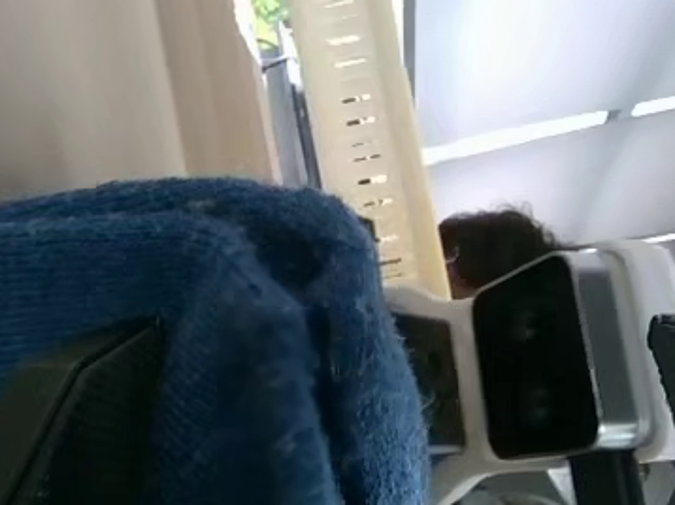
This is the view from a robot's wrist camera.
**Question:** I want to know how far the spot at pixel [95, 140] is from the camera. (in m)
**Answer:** 0.197 m

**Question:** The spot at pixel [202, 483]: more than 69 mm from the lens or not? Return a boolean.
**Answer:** True

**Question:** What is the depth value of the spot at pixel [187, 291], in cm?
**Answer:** 9.7 cm

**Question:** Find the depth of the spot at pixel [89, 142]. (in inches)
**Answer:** 7.6 in

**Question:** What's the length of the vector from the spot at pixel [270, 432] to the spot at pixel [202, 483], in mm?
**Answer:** 12 mm

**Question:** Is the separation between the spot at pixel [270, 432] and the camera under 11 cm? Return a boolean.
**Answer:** True

